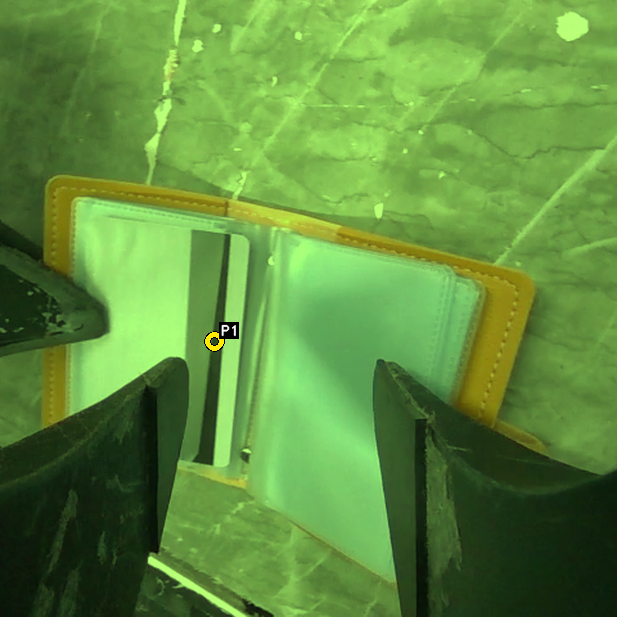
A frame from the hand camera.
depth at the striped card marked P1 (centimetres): 19
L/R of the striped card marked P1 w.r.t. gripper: left
